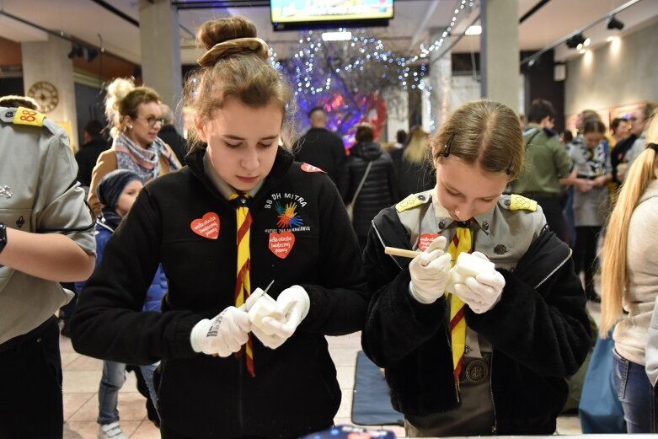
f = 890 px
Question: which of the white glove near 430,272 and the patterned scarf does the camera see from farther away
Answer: patterned scarf

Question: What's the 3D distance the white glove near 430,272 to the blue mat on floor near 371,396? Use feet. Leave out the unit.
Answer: 5.4

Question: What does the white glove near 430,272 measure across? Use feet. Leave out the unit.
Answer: 0.3

